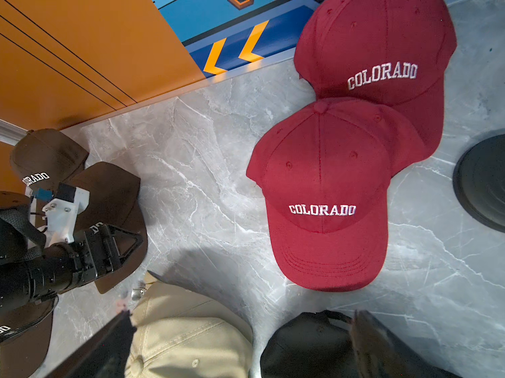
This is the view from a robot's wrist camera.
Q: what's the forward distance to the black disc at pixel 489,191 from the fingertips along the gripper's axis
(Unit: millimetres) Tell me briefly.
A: Around 179 millimetres to go.
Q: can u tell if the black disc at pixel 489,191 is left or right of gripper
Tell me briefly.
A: Right for the black disc at pixel 489,191.
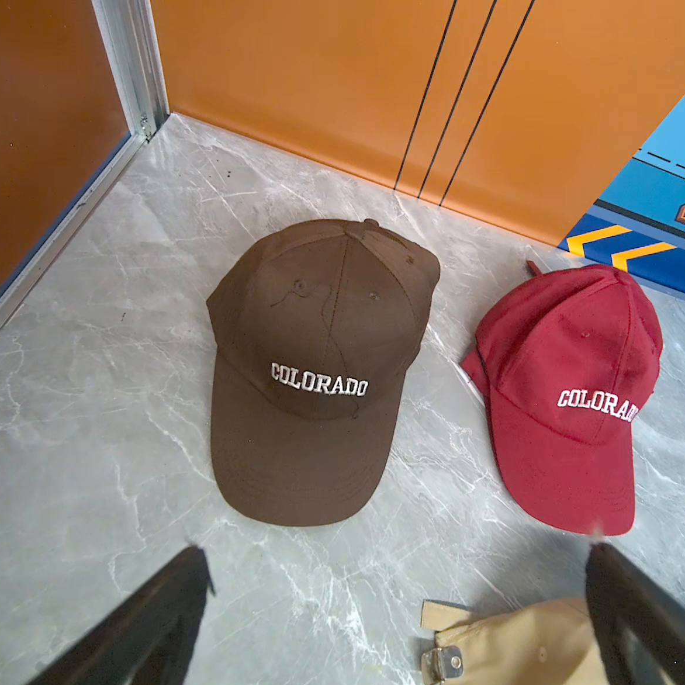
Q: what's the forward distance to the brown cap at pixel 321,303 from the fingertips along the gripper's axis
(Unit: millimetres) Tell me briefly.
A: Around 202 millimetres to go.
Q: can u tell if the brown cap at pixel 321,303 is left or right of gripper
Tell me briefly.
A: Left for the brown cap at pixel 321,303.
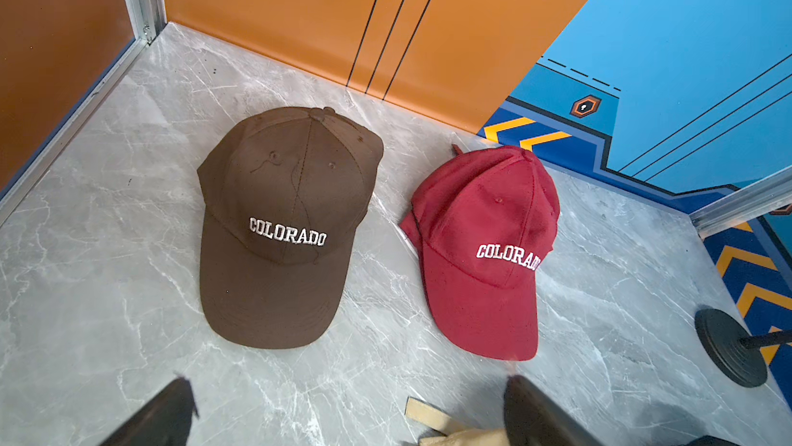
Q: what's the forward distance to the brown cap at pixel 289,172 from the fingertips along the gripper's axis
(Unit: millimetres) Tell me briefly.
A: Around 214 millimetres to go.
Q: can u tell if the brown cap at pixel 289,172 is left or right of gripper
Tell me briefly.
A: Left for the brown cap at pixel 289,172.
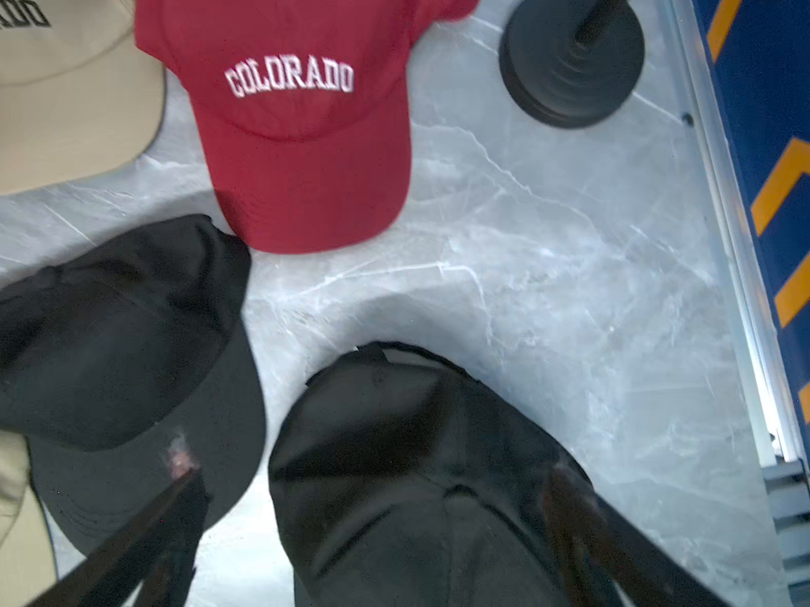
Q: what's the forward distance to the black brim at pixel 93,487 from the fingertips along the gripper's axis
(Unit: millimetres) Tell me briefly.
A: Around 102 millimetres to go.
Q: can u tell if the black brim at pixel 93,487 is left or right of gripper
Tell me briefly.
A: Left for the black brim at pixel 93,487.
